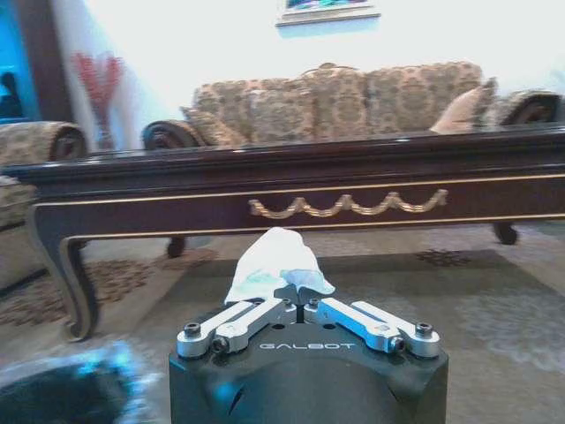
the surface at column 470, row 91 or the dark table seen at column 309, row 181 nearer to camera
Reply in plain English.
The dark table seen at column 309, row 181, by the look of it.
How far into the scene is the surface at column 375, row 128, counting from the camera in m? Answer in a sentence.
It's about 2.45 metres away.
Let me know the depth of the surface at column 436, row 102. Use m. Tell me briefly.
About 2.37 metres from the camera.
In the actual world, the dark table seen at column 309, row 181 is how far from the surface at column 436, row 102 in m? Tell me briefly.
Somewhere around 1.97 metres.
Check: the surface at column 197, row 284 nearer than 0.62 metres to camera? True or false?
False.
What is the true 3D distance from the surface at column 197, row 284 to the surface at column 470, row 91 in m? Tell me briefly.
Straight line: 1.98 metres.
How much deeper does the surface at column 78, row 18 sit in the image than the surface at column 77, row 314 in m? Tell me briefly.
Just about 1.83 metres.
